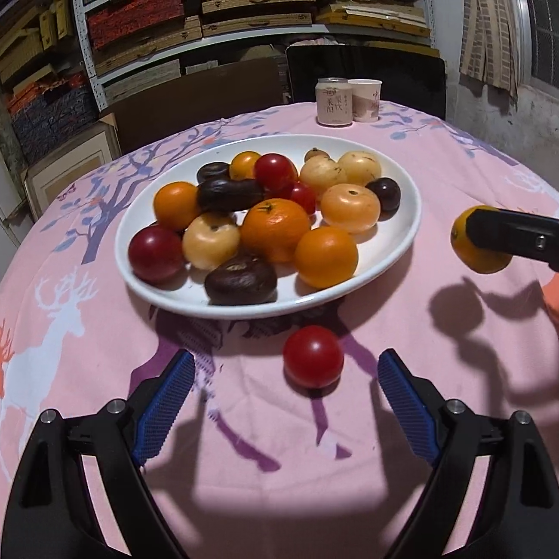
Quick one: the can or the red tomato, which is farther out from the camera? the can
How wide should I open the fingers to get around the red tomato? ~0.029 m
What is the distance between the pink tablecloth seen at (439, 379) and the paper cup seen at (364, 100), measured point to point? ~0.475 m
